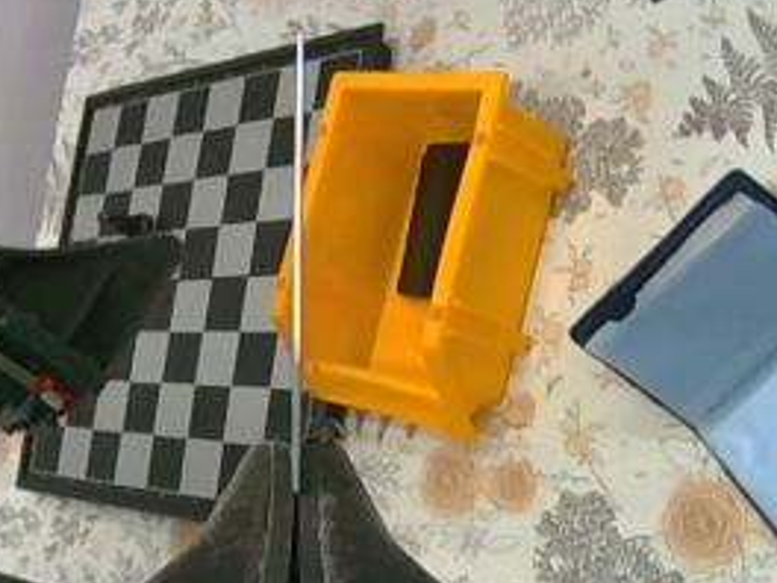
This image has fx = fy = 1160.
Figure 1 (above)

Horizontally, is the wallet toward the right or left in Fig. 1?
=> right
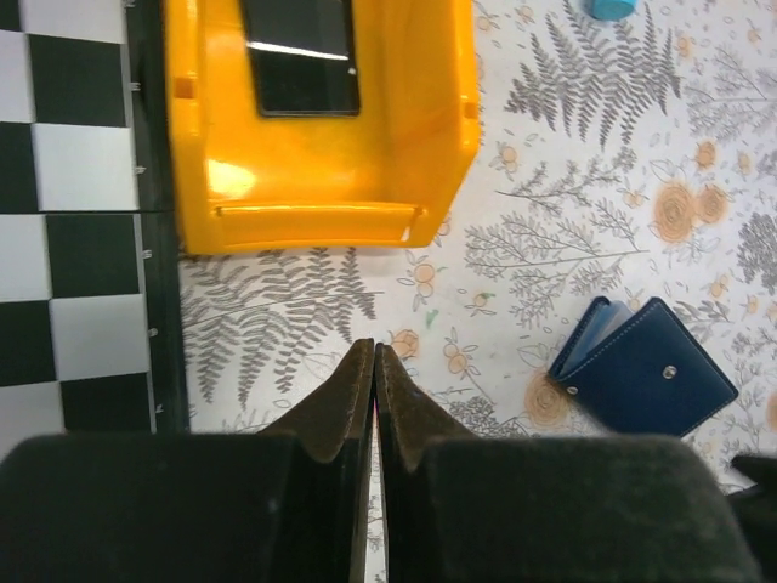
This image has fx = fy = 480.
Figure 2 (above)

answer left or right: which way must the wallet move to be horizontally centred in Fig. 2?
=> left
